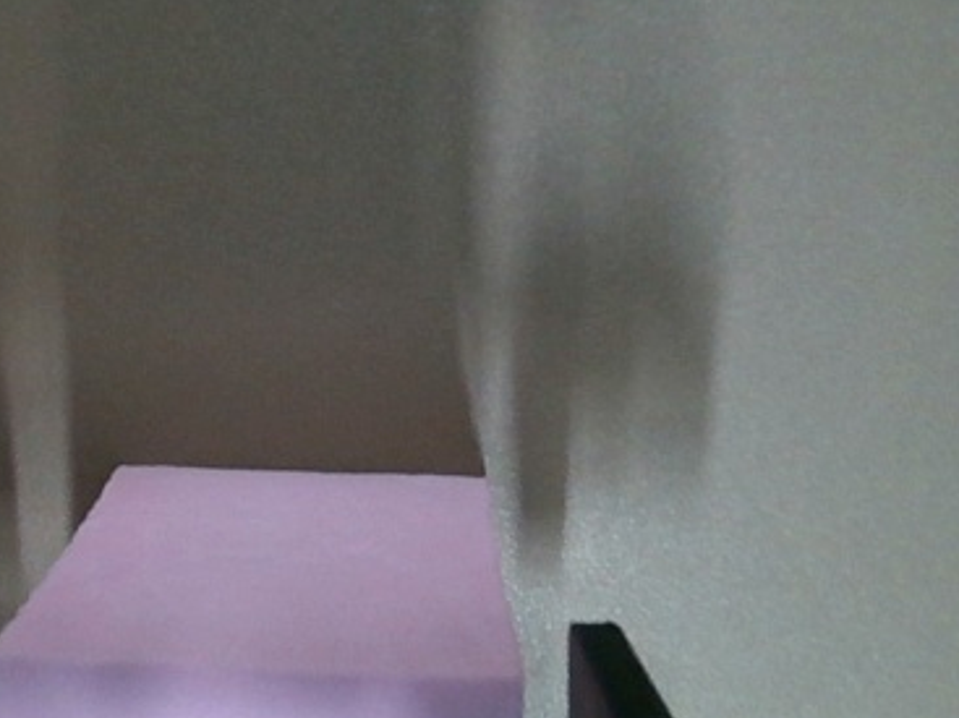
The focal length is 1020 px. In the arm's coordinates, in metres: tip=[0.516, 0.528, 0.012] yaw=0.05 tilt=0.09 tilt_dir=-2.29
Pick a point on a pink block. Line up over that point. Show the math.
Pink block: pixel (260, 685)
Where the gripper would land: (273, 638)
Gap right in the image ≈ 0.004 m
Gap up in the image ≈ 0.021 m, ignoring height (the point only appears below the landing spot because of the viewpoint)
Image right, in the arm's axes = (cos(yaw), sin(yaw)) = (cos(0.05), sin(0.05)) = (0.999, 0.050)
Image up, in the arm's axes = (-sin(yaw), cos(yaw)) = (-0.050, 0.999)
Move = gap right * image right + gap up * image up = 0.004 * (0.999, 0.050) + 0.021 * (-0.050, 0.999) = (0.003, 0.021) m
Target = tip + move = (0.516, 0.528) + (0.003, 0.021) = (0.519, 0.549) m
Distance to move = sqrt(0.003^2 + 0.021^2) = 0.021 m
Lined up before the move (within 0.02 m)? 0.021 >= 0.02, so no
